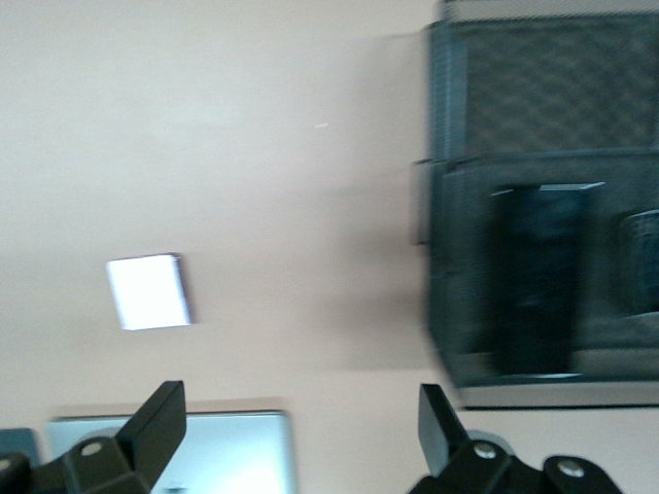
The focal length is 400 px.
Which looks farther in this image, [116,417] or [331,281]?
[116,417]

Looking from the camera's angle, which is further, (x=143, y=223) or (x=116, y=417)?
(x=116, y=417)

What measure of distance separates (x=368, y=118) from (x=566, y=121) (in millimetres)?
210

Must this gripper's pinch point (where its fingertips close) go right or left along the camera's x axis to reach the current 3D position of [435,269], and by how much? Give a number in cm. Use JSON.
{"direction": "right", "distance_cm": 11.2}

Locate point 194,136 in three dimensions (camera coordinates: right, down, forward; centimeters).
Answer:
(-15.0, -12.2, 43.1)

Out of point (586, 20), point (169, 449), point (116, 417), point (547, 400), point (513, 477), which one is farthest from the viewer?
point (116, 417)

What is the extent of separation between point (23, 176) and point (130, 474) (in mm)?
484

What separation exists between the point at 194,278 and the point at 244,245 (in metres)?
0.073

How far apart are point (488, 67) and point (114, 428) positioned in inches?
24.03

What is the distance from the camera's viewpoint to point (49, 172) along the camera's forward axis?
1.457 feet

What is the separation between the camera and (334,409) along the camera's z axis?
492 millimetres

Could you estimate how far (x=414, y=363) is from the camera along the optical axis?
476 millimetres

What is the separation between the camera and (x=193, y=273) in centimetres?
46.2

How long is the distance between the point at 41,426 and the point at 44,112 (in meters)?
0.391

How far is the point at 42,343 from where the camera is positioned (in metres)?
0.487

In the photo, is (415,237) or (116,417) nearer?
(415,237)

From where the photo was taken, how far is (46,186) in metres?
0.447

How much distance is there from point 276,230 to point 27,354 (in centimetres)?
35.3

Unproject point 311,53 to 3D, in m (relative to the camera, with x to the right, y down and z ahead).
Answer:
(-0.021, -0.203, 0.411)

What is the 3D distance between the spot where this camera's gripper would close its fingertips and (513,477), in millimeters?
86

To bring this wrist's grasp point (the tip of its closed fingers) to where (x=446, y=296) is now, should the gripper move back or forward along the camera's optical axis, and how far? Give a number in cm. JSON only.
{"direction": "forward", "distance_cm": 17.8}

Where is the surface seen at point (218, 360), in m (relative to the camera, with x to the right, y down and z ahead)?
(-0.138, 0.137, 0.483)

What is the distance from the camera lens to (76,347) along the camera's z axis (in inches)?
19.13

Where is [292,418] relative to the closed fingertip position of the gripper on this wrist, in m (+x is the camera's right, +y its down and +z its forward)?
(-0.038, 0.153, 0.332)

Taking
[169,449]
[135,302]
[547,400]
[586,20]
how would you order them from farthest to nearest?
[135,302], [586,20], [547,400], [169,449]

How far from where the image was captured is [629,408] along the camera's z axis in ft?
1.001

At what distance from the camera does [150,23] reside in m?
0.410
